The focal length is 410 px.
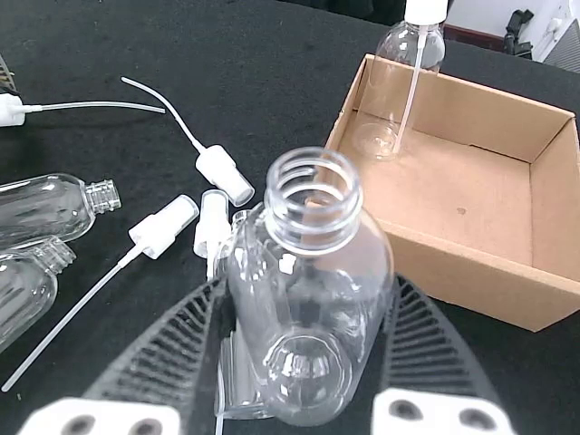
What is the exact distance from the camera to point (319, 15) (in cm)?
42.3

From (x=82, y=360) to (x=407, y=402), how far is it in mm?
205

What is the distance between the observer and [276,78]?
366 mm

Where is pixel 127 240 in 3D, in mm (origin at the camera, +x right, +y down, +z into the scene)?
(-103, 19, 269)

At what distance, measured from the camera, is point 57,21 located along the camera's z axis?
384mm

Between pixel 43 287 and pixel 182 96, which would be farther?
pixel 182 96

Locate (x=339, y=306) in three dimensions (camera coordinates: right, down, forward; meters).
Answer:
(0.015, 0.026, 0.113)

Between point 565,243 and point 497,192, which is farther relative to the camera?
point 497,192

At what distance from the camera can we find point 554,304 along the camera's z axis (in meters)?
0.23

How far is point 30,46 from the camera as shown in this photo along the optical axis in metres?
0.36

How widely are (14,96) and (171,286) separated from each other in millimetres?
190

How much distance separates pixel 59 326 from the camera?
23.3 centimetres

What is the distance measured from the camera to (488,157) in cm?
33.4

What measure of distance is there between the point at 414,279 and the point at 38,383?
0.22 metres

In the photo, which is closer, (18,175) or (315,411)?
(315,411)

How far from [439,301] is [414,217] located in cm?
6.2

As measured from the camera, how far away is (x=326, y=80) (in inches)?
14.50

